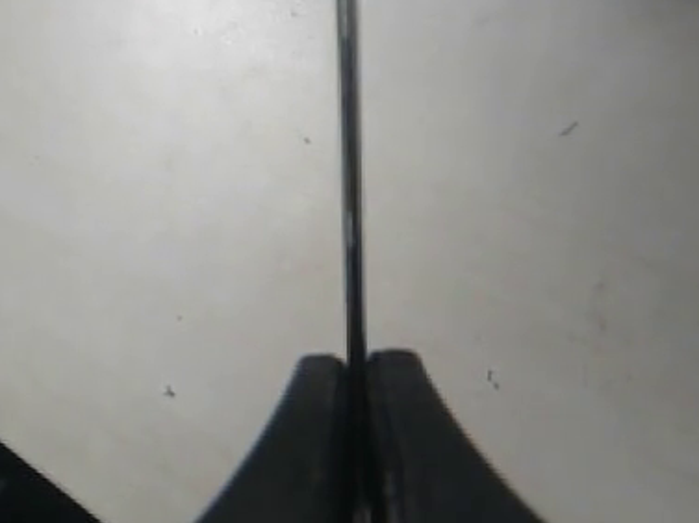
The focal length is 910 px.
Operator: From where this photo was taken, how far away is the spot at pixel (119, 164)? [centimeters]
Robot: About 30.8 cm.
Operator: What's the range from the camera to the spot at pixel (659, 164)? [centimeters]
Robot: I'd estimate 21.2 cm.
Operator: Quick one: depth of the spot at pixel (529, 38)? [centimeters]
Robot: About 23.0 cm from the camera.
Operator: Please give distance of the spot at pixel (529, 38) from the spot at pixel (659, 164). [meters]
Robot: Close to 0.047 m.
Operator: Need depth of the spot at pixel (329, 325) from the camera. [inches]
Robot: Its depth is about 10.3 in.
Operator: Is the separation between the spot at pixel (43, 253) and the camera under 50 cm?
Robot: Yes.
